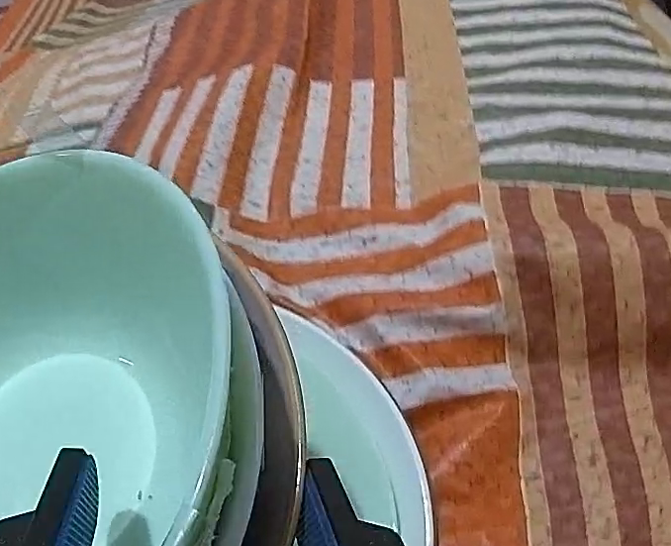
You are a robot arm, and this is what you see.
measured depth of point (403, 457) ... 19 cm
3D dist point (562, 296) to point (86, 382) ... 17 cm
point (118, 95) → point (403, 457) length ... 32 cm
